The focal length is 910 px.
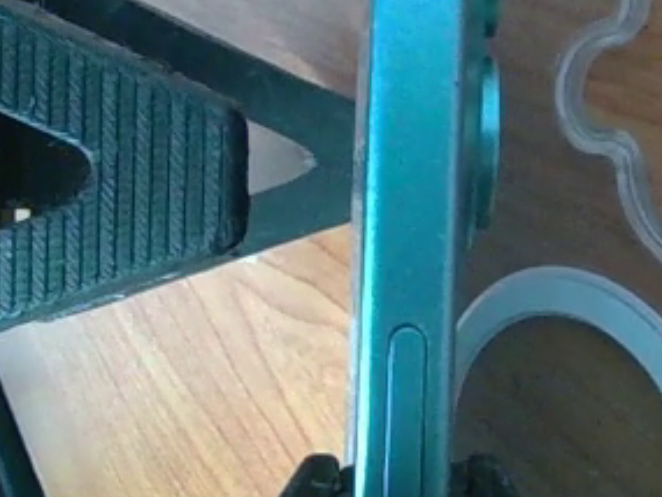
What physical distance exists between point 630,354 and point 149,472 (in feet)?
0.513

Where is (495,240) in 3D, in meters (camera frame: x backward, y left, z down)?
(-0.132, -0.024, -0.001)

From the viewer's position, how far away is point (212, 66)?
156 mm

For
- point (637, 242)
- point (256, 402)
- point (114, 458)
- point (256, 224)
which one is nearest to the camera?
point (637, 242)

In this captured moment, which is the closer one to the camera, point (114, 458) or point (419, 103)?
point (419, 103)

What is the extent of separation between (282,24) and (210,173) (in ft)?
0.329

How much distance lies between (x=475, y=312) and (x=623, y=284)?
0.028 m

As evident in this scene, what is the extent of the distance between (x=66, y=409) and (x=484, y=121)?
0.792 feet

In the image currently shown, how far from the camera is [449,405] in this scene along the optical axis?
72mm

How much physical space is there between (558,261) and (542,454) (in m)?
0.027

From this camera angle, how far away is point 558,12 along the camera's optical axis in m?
0.121

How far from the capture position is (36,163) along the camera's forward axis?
5.21 inches

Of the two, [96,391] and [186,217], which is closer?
[186,217]

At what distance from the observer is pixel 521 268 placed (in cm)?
12.8

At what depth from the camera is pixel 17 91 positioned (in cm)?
9.1

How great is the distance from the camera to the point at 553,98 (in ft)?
0.400

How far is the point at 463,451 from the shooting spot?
13.8 centimetres

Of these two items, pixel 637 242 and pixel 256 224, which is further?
pixel 256 224

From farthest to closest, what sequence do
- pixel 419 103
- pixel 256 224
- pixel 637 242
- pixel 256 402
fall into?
pixel 256 402 → pixel 256 224 → pixel 637 242 → pixel 419 103

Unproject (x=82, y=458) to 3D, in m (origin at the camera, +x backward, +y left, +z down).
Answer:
(-0.279, 0.073, 0.062)

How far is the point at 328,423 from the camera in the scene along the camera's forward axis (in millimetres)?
169

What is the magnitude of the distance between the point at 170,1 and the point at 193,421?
0.104m

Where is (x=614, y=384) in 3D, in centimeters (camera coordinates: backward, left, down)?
(-11.4, -3.6, 1.7)
